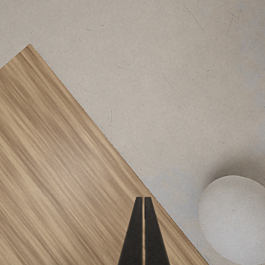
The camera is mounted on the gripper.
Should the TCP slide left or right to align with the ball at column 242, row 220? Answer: Hmm, right.
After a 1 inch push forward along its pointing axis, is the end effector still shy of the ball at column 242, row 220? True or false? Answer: True.
